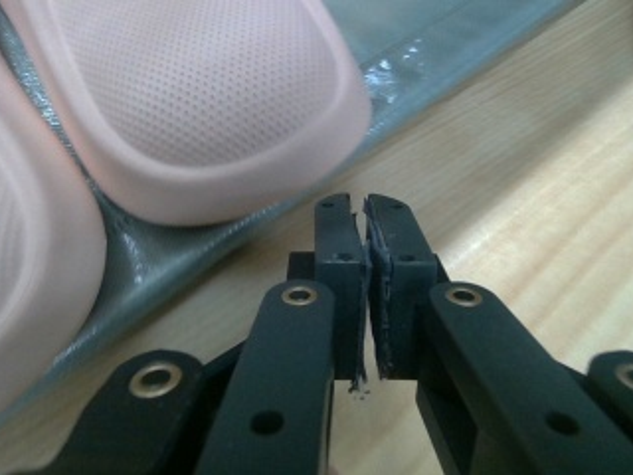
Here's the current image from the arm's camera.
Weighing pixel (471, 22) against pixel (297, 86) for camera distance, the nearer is pixel (297, 86).
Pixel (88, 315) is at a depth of 11 cm.
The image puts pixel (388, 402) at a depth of 12 cm.
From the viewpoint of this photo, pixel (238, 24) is 12 cm away.
